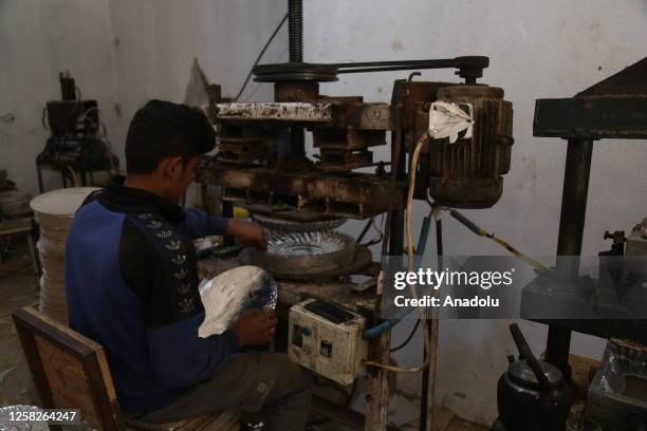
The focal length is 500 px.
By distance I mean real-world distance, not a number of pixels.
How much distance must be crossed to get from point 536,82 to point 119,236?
1.52m

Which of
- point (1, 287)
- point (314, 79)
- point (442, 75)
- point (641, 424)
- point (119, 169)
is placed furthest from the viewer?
point (119, 169)

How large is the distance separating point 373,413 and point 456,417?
1.06 metres

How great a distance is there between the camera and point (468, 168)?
1236mm

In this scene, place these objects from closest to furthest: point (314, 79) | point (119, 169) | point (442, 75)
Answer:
point (314, 79), point (442, 75), point (119, 169)

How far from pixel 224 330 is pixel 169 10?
2.58m

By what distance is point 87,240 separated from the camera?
117 cm

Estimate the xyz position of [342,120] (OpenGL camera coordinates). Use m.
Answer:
(0.05, 0.27, -1.40)

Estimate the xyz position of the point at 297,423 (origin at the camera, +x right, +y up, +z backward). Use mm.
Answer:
(-78, -625, -1496)

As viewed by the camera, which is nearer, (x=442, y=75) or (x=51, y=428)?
(x=51, y=428)

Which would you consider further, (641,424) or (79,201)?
(79,201)

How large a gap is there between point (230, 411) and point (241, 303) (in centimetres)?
30

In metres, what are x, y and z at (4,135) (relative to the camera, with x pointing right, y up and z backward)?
(-2.39, 0.60, -3.72)

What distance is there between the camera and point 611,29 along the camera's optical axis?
5.45 ft

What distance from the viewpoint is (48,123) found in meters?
3.83

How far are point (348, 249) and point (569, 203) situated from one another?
726 mm

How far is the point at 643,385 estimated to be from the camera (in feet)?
3.71

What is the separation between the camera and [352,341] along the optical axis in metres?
1.28

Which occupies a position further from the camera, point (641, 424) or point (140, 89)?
point (140, 89)

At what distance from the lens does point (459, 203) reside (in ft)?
4.18

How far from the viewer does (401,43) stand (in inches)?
82.7

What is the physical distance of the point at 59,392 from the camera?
4.07 feet

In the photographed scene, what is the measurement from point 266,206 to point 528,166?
1025 millimetres
